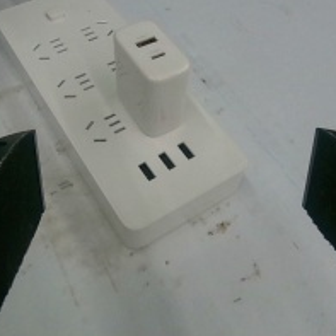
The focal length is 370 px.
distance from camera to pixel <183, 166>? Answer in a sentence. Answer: Looking through the camera, pixel <183, 166> is about 22.0 centimeters away.
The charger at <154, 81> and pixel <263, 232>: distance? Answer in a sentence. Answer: The real-world distance between the charger at <154, 81> and pixel <263, 232> is approximately 11.5 centimeters.
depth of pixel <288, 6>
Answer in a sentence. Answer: Measured from the camera, pixel <288, 6> is 35.8 centimeters away.
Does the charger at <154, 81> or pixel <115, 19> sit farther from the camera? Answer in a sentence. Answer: Between the charger at <154, 81> and pixel <115, 19>, the one lying at greater depth is pixel <115, 19>.
